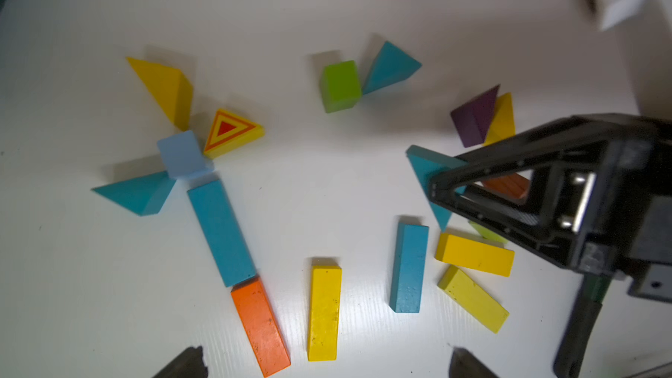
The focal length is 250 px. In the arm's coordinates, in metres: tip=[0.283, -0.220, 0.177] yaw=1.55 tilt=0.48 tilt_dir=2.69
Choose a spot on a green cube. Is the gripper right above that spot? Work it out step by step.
Green cube: pixel (341, 90)
Spot straight below the gripper: (293, 265)
Offset right in the picture ≈ 0.041 m
Offset up in the picture ≈ 0.152 m
Picture right, in the arm's axes = (cos(yaw), sin(yaw)) = (cos(1.55), sin(1.55)) = (0.021, 1.000)
Picture up, in the arm's axes = (-sin(yaw), cos(yaw)) = (-1.000, 0.021)
Move = offset right × picture right + offset up × picture up = 0.041 × (0.021, 1.000) + 0.152 × (-1.000, 0.021) = (-0.151, 0.044) m
Goal = tip + move = (0.283, -0.220) + (-0.151, 0.044) = (0.132, -0.176) m
Length of the move = √((-0.151)² + 0.044²) = 0.157 m
Lined up (within 0.02 m)? 0.157 ≥ 0.02, so no
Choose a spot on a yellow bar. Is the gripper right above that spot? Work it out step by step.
Yellow bar: pixel (326, 273)
Spot straight below the gripper: (293, 265)
Offset right in the picture ≈ 0.031 m
Offset up in the picture ≈ -0.006 m
Picture right, in the arm's axes = (cos(yaw), sin(yaw)) = (cos(1.55), sin(1.55)) = (0.021, 1.000)
Picture up, in the arm's axes = (-sin(yaw), cos(yaw)) = (-1.000, 0.021)
Move = offset right × picture right + offset up × picture up = 0.031 × (0.021, 1.000) + (-0.006) × (-1.000, 0.021) = (0.007, 0.031) m
Goal = tip + move = (0.283, -0.220) + (0.007, 0.031) = (0.290, -0.189) m
Length of the move = √(0.007² + 0.031²) = 0.032 m
Lined up (within 0.02 m)? 0.032 ≥ 0.02, so no
